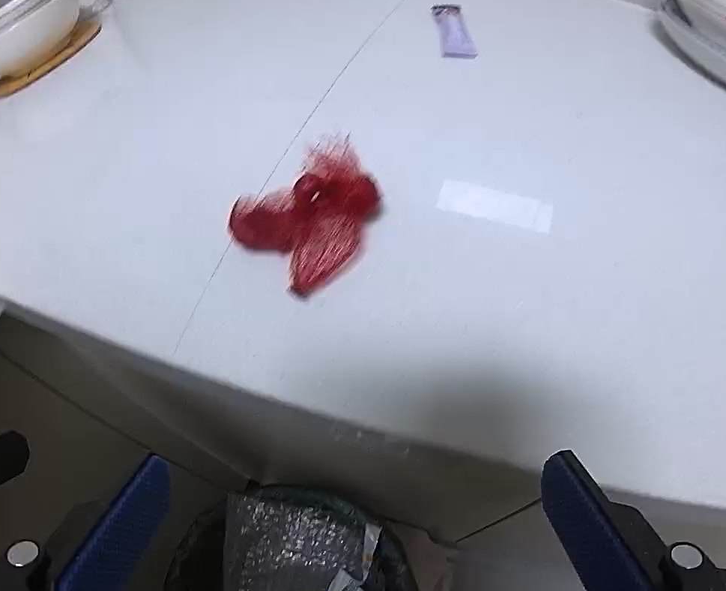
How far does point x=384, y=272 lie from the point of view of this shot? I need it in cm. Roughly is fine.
21 cm.
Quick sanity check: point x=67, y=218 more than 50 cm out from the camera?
No.
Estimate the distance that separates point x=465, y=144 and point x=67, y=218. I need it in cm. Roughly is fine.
26 cm.
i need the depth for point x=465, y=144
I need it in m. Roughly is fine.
0.26 m.
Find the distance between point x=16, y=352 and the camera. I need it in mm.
317 mm.
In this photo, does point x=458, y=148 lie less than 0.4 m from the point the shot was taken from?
Yes.
